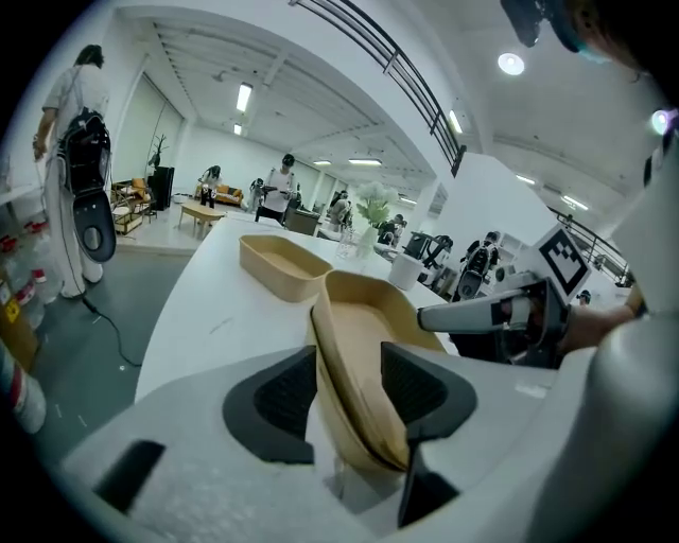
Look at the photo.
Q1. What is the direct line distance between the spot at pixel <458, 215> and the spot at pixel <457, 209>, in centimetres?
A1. 16.2 centimetres

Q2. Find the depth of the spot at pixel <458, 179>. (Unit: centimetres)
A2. 317.6 centimetres

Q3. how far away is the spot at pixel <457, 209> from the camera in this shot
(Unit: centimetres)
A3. 320.5 centimetres

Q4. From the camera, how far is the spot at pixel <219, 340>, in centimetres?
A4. 12.3 centimetres

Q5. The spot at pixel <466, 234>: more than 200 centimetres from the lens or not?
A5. yes

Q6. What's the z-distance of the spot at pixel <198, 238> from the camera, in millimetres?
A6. 2246 millimetres

